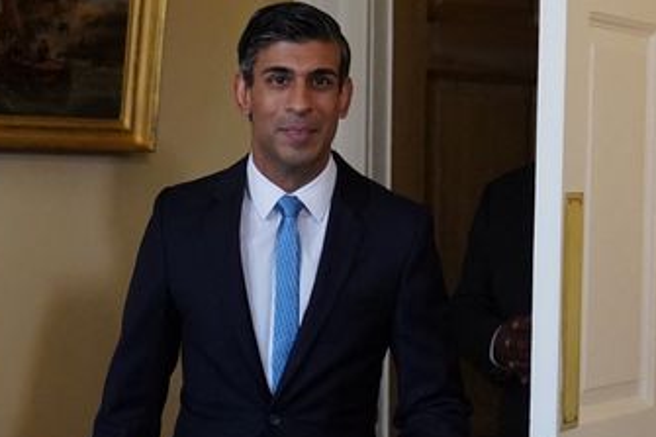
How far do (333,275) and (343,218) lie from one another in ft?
0.37

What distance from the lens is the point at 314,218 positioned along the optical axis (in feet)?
12.2

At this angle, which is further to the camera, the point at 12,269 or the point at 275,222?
the point at 12,269

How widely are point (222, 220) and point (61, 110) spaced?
939mm

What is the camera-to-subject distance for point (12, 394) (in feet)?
14.9

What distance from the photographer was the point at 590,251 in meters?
3.44

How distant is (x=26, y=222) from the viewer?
455 centimetres

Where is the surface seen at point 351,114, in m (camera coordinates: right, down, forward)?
(0.06, -0.26, 4.96)

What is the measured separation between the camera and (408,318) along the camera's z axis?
3711 millimetres

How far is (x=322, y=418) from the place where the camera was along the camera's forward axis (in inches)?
144

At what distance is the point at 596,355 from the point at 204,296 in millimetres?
748

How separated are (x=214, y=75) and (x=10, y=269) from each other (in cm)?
76

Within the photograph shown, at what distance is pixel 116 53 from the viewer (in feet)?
15.1

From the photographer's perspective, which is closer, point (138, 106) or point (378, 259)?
point (378, 259)

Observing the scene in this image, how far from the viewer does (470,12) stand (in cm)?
523

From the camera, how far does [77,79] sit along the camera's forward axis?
456 cm

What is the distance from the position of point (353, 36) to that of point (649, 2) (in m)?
1.45

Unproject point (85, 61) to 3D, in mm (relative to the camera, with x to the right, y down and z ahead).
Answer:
(-559, -361, 4564)

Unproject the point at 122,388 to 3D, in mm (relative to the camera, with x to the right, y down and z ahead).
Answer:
(-388, 322, 3745)

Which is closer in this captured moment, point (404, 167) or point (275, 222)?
point (275, 222)

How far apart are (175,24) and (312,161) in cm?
127
